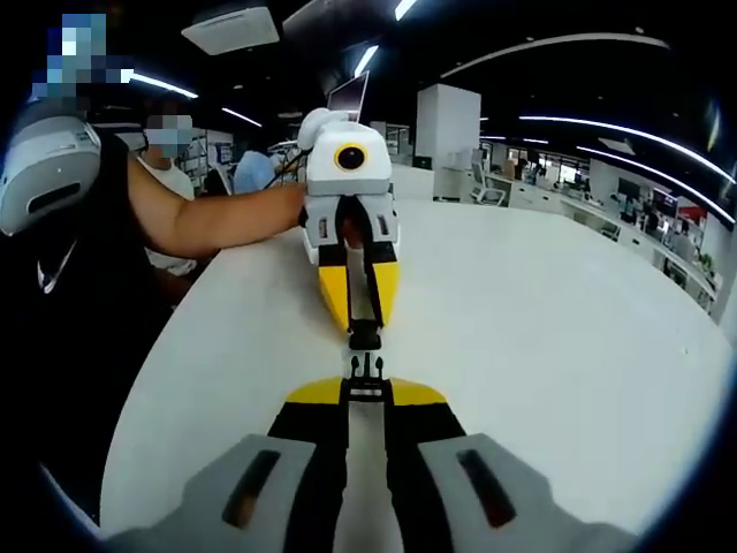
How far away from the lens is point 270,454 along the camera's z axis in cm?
5.0

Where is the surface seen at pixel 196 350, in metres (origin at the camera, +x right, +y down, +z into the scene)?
(-0.133, 0.059, 0.149)

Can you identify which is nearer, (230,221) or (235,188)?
(230,221)

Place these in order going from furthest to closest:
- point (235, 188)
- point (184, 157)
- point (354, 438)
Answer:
point (184, 157)
point (235, 188)
point (354, 438)

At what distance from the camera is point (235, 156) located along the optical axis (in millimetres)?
5211

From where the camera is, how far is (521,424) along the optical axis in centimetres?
10.3

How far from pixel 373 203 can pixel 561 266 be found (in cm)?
32.4

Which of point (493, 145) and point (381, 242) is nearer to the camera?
point (381, 242)

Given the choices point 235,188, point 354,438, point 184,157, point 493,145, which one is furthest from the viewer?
point 493,145

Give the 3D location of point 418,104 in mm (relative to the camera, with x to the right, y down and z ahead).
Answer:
(1122, -3767, 4302)

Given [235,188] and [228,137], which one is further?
[228,137]

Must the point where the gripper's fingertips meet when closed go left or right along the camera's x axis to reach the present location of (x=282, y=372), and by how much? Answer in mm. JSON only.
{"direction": "left", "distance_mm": 67}

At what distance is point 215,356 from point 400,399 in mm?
138

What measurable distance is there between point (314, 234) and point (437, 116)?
4852 millimetres

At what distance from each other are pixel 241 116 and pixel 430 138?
4.70 meters

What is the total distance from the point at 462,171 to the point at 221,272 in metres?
4.23

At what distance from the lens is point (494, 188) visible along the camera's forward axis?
2887 mm

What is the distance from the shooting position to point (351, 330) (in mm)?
170

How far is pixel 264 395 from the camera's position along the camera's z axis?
12.6 centimetres

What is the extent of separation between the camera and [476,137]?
397.1 centimetres

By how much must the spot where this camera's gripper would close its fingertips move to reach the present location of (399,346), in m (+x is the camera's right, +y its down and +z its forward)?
(0.011, -0.005, 0.042)

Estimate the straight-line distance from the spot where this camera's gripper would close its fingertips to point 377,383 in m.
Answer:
0.008

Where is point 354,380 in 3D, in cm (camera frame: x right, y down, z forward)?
(-0.8, 5.9, 12.9)

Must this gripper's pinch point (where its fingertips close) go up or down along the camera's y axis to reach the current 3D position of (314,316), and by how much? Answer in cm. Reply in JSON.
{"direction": "up", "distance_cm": 2.1}

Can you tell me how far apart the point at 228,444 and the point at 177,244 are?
0.33m

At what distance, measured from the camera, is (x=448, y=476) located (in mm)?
42

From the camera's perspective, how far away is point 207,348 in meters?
0.15
